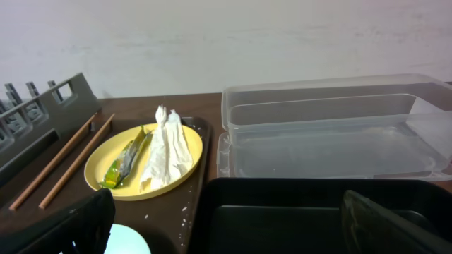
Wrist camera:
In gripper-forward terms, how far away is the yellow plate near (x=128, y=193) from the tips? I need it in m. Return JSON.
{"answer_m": 0.179}
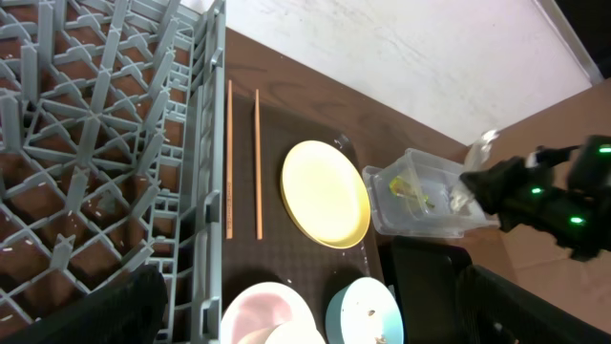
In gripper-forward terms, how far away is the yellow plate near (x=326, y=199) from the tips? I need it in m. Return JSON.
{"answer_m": 0.368}
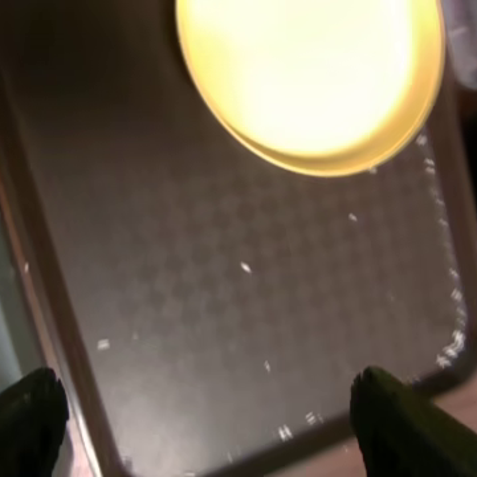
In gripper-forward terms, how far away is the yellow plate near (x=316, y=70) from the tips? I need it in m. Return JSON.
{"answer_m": 0.235}
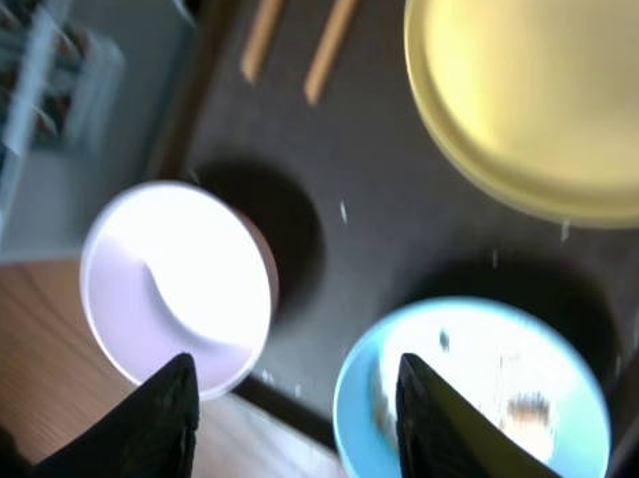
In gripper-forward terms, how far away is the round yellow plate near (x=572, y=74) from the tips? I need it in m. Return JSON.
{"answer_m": 0.157}
